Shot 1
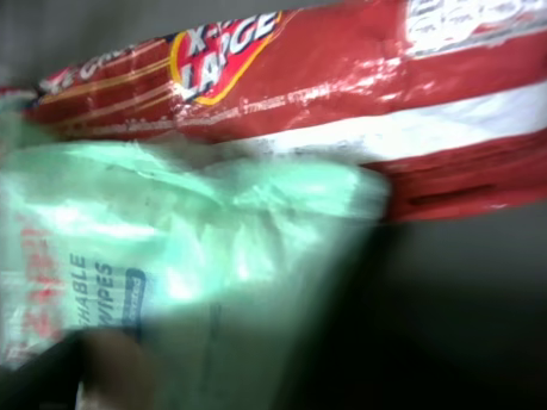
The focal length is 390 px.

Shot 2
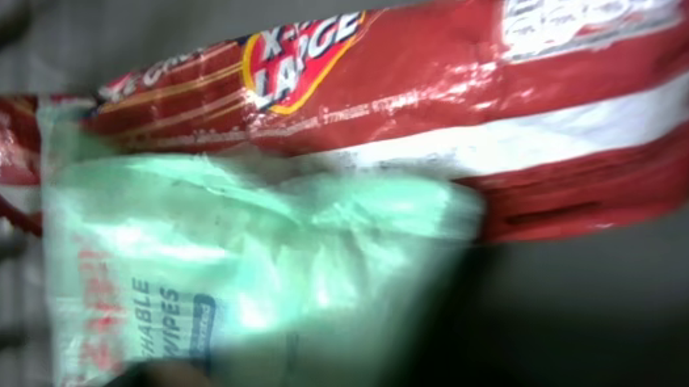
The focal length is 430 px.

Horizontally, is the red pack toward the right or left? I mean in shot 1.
right

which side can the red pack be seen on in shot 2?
right

